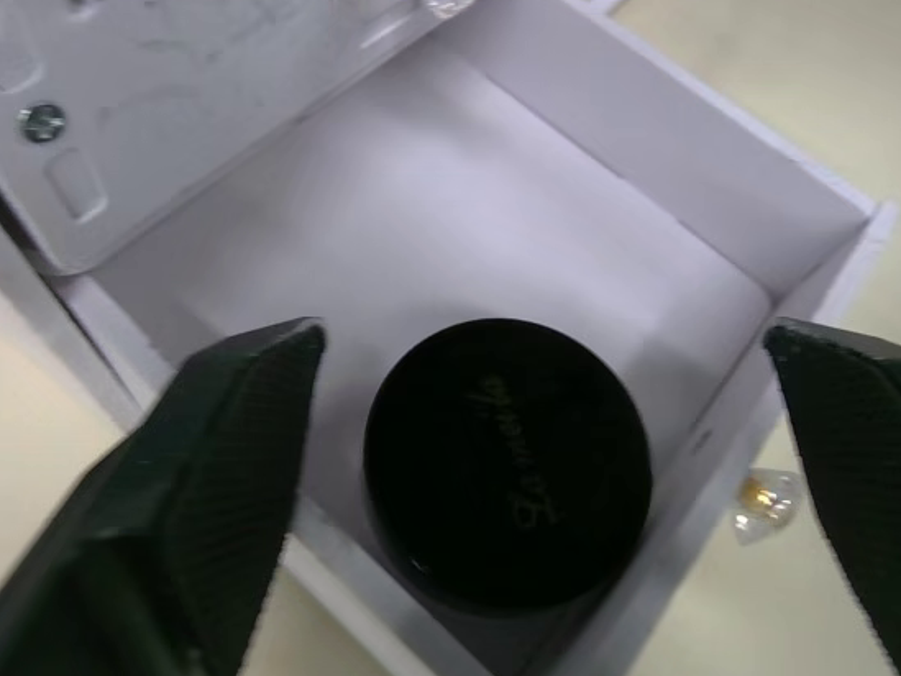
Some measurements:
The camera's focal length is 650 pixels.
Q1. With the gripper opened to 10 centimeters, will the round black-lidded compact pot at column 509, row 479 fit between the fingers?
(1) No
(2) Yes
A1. (2)

